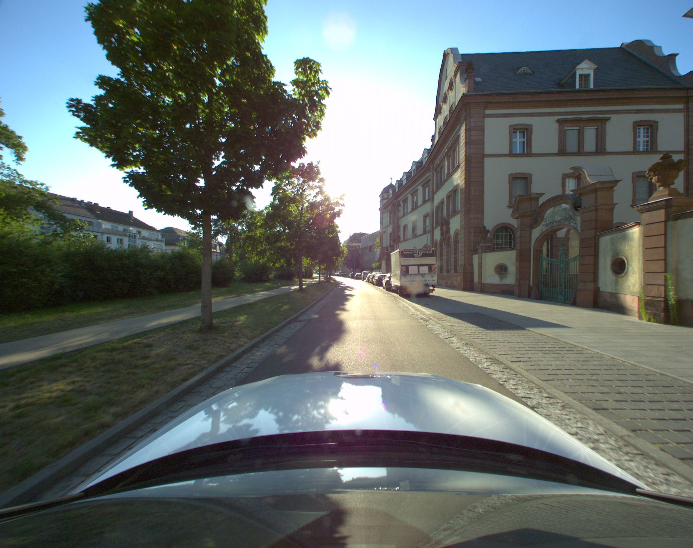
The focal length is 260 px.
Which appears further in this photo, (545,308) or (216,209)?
(545,308)

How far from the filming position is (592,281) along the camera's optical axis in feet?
34.8

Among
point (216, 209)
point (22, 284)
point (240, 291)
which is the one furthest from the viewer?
point (240, 291)

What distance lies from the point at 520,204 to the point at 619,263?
701cm

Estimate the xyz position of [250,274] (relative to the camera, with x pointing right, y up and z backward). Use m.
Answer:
(-10.04, -0.20, -25.88)

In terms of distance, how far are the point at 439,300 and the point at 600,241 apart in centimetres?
698

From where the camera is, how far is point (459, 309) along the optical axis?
10.7 meters

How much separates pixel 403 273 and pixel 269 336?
11.2m

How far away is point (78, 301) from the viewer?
946 cm

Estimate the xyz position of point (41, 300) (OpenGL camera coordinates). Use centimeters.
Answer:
(-898, -79, -751)

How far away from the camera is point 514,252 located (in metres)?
16.4

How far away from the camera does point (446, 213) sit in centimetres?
2624

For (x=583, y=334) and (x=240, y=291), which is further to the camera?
(x=240, y=291)

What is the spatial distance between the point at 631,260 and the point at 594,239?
2.35 metres

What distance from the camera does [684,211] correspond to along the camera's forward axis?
6892 mm

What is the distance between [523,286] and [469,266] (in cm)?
549

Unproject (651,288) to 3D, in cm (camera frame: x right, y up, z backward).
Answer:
(882, -48, -763)

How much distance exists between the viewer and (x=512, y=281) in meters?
16.5

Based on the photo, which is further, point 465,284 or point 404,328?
point 465,284

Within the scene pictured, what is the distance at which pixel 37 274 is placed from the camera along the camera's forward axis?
7417mm

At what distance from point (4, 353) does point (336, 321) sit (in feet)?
22.6

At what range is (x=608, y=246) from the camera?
391 inches

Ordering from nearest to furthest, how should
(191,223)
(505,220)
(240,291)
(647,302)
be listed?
(191,223), (647,302), (240,291), (505,220)
